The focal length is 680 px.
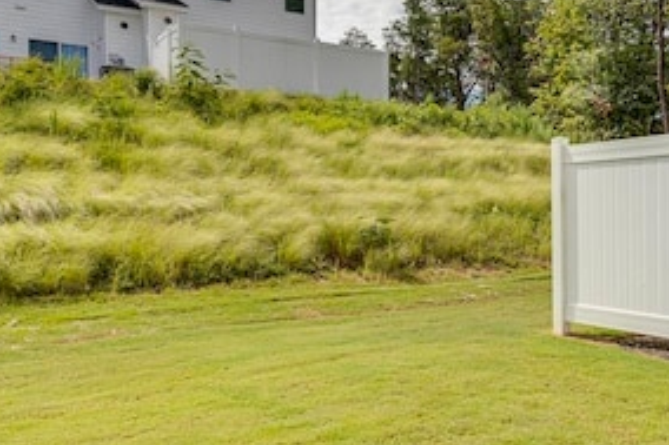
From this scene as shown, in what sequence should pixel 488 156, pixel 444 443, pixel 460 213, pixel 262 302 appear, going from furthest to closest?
pixel 488 156 → pixel 460 213 → pixel 262 302 → pixel 444 443

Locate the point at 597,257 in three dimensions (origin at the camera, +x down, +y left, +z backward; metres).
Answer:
(0.28, -2.11, -5.21)

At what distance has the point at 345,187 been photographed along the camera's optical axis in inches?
421

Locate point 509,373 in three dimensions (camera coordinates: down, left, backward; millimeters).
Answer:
(961, -1133, -4261)

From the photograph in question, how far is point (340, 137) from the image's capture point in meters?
12.9

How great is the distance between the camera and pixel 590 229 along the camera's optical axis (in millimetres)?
5282

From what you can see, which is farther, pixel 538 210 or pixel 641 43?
pixel 641 43

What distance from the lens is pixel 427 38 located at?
30342mm

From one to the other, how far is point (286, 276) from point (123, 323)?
2.19 metres

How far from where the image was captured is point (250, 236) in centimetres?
881

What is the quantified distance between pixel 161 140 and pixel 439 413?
29.6 ft

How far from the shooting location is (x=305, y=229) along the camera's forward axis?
29.8ft

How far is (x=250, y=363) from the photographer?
497 cm

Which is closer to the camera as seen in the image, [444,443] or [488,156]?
[444,443]

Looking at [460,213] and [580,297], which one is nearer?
[580,297]

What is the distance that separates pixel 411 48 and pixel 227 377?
27819 mm

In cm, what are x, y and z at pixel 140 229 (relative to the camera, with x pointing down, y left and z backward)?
(7, 220, -864)

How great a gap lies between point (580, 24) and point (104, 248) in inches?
504

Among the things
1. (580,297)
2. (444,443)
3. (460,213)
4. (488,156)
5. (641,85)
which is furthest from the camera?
(641,85)

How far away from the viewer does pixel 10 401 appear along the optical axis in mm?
4501

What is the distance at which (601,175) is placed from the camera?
5.14 meters

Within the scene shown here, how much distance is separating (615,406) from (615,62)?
45.2 ft

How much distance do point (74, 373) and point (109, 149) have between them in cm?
634
